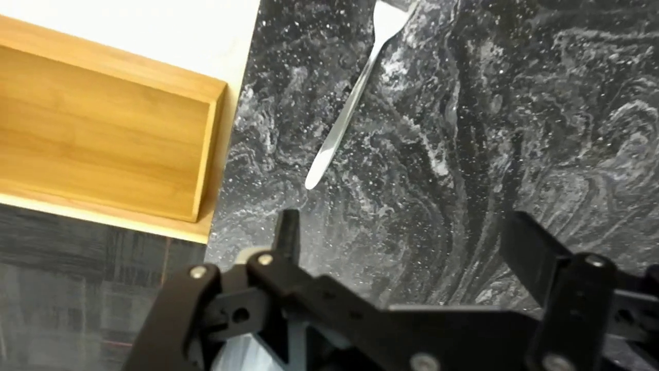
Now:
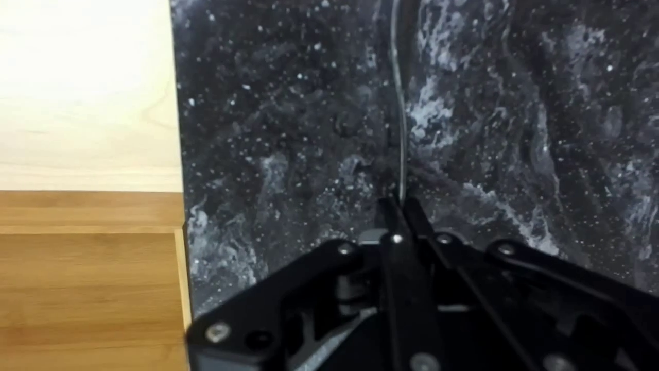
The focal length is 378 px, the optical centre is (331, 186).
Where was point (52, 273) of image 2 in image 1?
[105, 111]
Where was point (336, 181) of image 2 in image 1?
[332, 93]
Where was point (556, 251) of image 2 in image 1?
[446, 172]
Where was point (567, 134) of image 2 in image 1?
[469, 103]
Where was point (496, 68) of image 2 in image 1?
[437, 53]
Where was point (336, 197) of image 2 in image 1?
[329, 102]
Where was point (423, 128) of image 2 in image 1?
[388, 76]
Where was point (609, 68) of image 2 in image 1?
[501, 71]
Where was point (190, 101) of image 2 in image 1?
[263, 22]
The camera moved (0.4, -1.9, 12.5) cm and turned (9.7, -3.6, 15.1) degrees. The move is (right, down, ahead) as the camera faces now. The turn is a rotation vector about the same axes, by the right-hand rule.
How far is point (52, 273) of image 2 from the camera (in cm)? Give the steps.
Same point in image 1: (105, 111)
Lens distortion: small
Without the rotation = (105, 111) rotated by (-9.7, 3.6, -15.1) degrees = (134, 232)
Shift in x = 134 − 52 = 82 px
Pixels from centre = 134 − 331 = -197 px
Depth = (focal length × move right − pixels from centre × move ahead) ÷ shift = (378 × 0.4 − (-197) × 12.5) ÷ 82 = (151.2 − (-2462.5)) ÷ 82 = 2613.7 ÷ 82 = 31.9 cm
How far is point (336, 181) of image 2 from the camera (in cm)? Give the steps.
Same point in image 1: (332, 93)
Lens distortion: small
Without the rotation = (332, 93) rotated by (-9.7, 3.6, -15.1) degrees = (340, 158)
Shift in y = 158 − 181 = -23 px
Pixels from centre = 158 − 186 = -28 px
Depth = (focal length × move down − pixels from centre × move ahead) ÷ shift = (378 × (-1.9) − (-28) × 12.5) ÷ (-23) = (-718.2 − (-350)) ÷ (-23) = -368.2 ÷ (-23) = 16.0 cm
